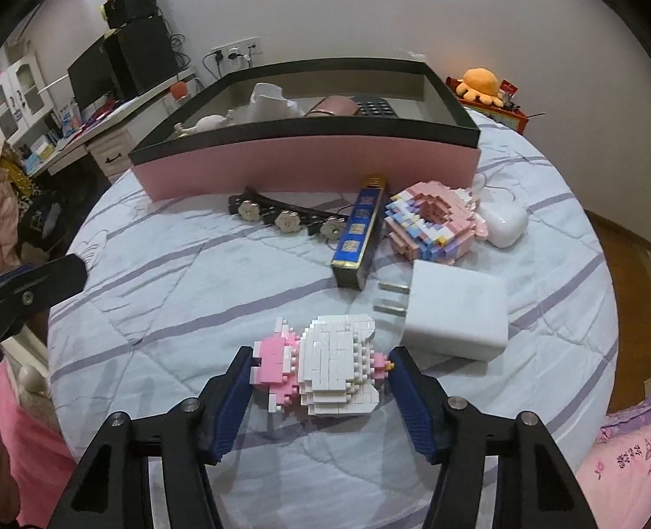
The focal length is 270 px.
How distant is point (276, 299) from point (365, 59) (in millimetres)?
333

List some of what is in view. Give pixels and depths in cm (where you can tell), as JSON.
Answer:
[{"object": "white charger", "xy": [456, 318], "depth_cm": 10.3}, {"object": "white case", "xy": [507, 223], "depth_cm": 14.0}, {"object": "blue stick-shaped box", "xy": [361, 231], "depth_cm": 14.1}, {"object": "black flower hair clip", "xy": [283, 216], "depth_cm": 16.5}, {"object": "pink brick ring", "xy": [431, 223]}, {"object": "pink box", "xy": [308, 161], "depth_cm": 17.5}]

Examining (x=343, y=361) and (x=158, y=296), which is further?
(x=158, y=296)

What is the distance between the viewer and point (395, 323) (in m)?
0.12

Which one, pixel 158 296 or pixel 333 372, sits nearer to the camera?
pixel 333 372

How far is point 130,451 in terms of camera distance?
0.05 metres

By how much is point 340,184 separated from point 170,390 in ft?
0.56

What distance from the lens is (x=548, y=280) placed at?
128 millimetres

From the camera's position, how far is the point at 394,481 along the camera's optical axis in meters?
0.08

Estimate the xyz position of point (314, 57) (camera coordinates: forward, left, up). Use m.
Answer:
(0.885, 0.044, 0.886)

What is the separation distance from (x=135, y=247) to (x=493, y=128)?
0.39m

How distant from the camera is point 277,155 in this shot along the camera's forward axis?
17.3 centimetres

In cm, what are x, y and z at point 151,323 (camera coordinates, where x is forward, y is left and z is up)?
(13.7, 10.7, -3.4)

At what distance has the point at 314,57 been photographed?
0.89 metres

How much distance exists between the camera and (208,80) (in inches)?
38.98

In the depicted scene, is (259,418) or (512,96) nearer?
(259,418)

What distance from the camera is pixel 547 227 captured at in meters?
0.15

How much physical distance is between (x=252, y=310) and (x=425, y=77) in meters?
0.34
